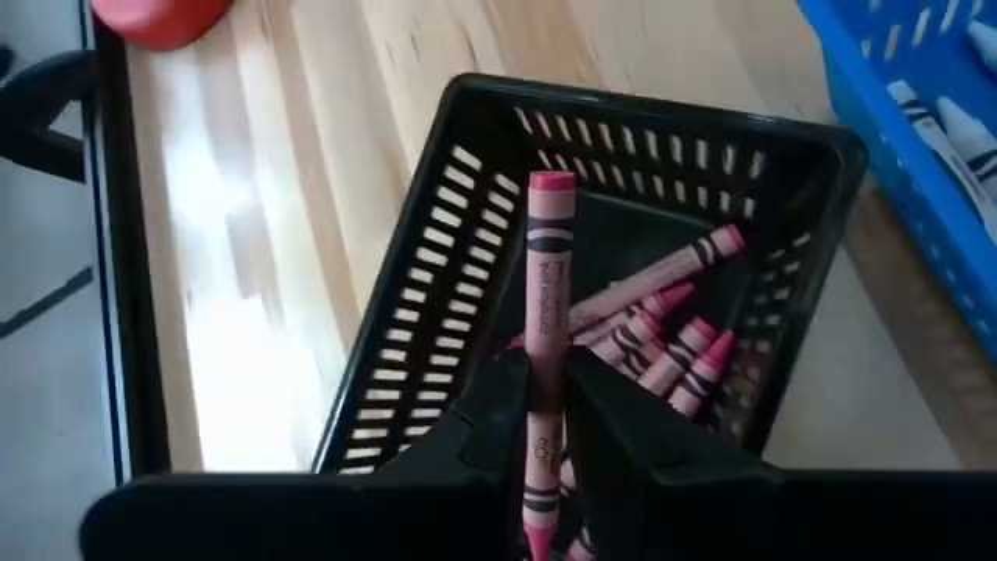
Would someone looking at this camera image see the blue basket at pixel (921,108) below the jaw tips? no
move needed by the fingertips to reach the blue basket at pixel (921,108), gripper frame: right: 4.3in; up: 2.1in; forward: 2.1in
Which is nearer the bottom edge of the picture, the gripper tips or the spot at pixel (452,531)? the spot at pixel (452,531)
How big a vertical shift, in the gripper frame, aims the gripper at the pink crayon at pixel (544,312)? up: 0.7in
